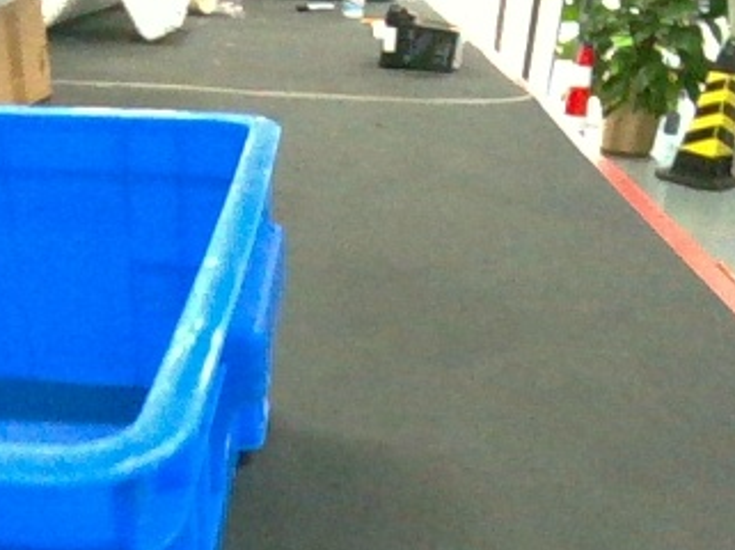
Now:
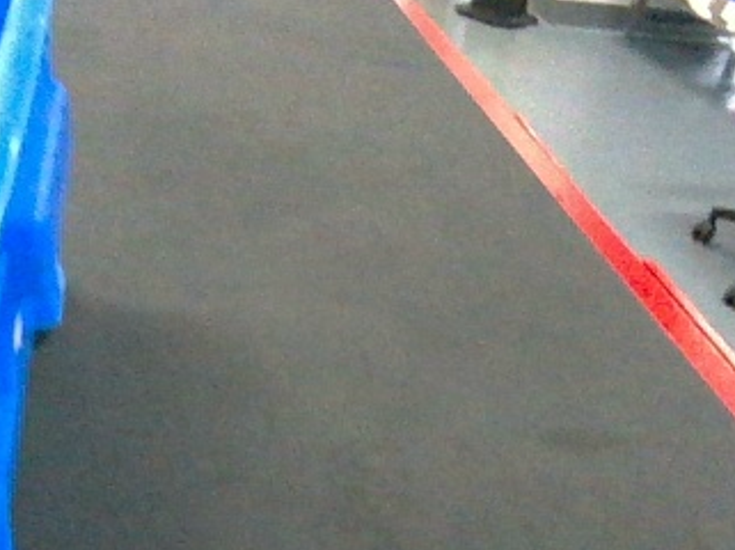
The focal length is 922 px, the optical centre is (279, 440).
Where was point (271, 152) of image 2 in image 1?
[467, 299]
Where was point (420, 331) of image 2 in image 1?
[616, 467]
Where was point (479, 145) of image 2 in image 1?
[680, 292]
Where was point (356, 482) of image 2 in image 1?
out of view
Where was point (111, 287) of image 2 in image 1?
[310, 416]
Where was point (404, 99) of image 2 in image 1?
[601, 251]
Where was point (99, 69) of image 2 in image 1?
[308, 228]
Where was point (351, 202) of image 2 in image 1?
[546, 345]
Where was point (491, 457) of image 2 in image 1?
out of view
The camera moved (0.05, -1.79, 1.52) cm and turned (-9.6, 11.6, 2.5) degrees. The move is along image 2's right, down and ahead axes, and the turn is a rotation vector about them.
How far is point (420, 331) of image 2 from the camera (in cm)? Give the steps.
Match in image 1: (616, 467)
Lens distortion: small
Without the rotation = (616, 467) rotated by (9.6, -11.6, -2.5) degrees = (416, 304)
Parallax in y = 304 − 331 = -27 px
Pixels from centre = 304 − 440 = -136 px
Depth = (focal length × move down − pixels from centre × move ahead) ÷ parallax = (922 × (-1.79) − (-136) × 1.52) ÷ (-27) = (-1650.38 − (-206.72)) ÷ (-27) = -1443.66 ÷ (-27) = 53.5 cm
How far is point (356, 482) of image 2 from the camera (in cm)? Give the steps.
Match in image 1: out of view, so can't triangulate
Estimated depth ≈ 42.7 cm
